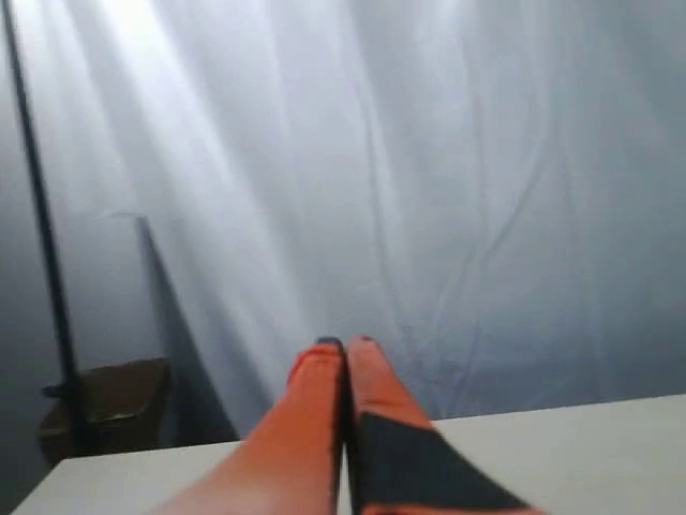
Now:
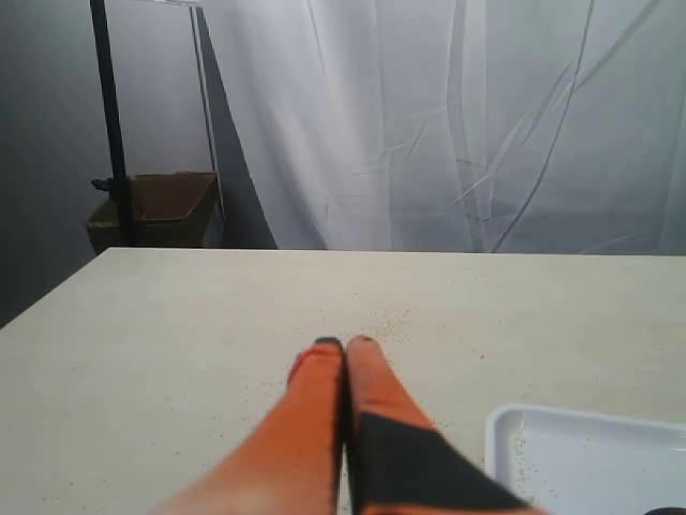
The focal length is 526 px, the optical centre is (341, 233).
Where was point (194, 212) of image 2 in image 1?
[147, 406]
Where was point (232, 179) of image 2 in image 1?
[185, 364]
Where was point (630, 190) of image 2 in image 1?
[558, 339]
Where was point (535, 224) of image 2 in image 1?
[481, 380]
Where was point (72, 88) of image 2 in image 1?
[23, 295]
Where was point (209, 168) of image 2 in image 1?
[159, 353]
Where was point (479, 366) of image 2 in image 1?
out of view
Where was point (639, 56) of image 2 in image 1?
[536, 226]
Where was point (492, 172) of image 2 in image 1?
[432, 335]
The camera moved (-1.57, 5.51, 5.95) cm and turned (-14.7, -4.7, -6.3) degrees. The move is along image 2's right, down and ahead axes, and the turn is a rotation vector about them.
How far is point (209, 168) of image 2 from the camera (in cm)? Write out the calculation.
Match in image 1: (159, 353)
Lens distortion: small
Corrected for the turn = (159, 353) rotated by (14.7, 4.7, 6.3) degrees = (205, 198)
Disparity in y = 198 - 168 = 30 px
Pixels from centre = 198 - 233 = -35 px
Depth = (focal length * move down - pixels from centre * move ahead) / disparity = (526 * 5.51 - (-35) * 5.95) / 30 = (2898.26 - (-208.25)) / 30 = 3106.51 / 30 = 103.6 cm
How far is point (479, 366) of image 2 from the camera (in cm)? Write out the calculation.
Match in image 1: out of view, so can't triangulate
Depth by eye: about 47.5 cm
